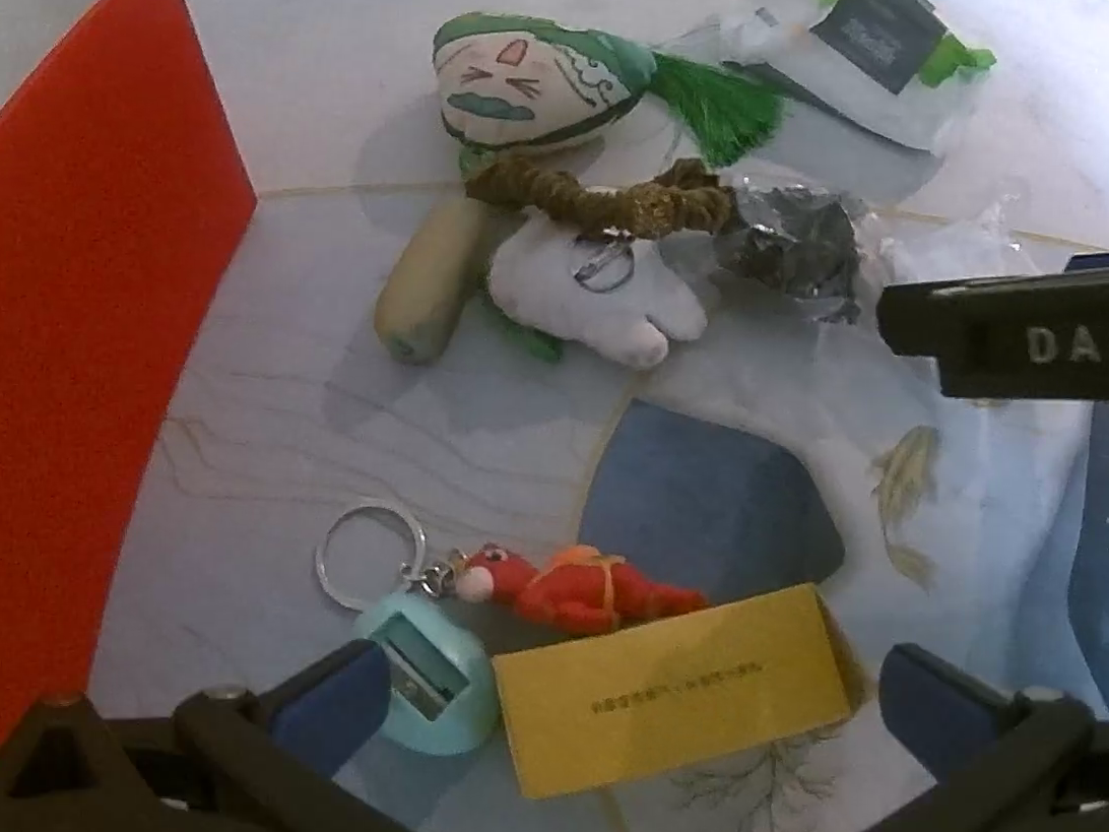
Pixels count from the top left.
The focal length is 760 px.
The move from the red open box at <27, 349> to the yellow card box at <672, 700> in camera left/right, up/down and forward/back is 5 inches to the right, 3 inches down and 1 inch forward.
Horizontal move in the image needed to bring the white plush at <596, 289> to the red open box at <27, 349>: left.
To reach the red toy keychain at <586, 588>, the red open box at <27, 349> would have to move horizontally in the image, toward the right.
